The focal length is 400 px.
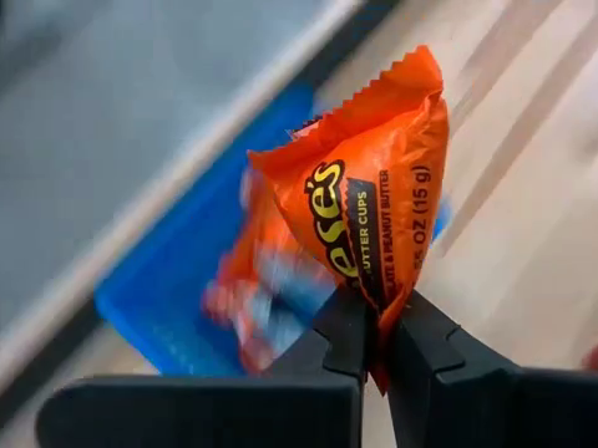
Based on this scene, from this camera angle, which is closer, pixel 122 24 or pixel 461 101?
pixel 461 101

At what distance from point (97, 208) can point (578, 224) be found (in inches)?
12.95

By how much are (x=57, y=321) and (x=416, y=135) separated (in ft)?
0.854

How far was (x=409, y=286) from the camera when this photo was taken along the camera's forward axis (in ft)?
0.268

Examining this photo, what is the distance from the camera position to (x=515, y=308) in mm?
238

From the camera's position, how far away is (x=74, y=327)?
258 mm

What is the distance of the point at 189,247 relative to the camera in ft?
0.768

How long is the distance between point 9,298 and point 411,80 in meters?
0.309

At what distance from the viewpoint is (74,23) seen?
35.3 centimetres

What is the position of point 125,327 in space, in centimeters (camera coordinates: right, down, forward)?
(-8.6, 5.2, 20.7)

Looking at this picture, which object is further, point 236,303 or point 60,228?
point 60,228

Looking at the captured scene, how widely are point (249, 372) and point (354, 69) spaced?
0.738 feet

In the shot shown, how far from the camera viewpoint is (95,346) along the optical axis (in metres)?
0.266

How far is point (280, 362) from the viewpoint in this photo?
63 mm

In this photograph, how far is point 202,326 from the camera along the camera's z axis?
0.778 feet

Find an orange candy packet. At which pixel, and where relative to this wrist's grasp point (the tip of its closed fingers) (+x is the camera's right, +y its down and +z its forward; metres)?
(364, 187), offset (-0.006, -0.028, -0.025)

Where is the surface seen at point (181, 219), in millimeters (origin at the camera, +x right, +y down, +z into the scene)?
(-63, -2, 224)

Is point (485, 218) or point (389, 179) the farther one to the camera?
point (485, 218)

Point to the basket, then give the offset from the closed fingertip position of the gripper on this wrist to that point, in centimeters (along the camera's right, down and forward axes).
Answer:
[177,293], offset (-8.9, 1.9, 12.8)
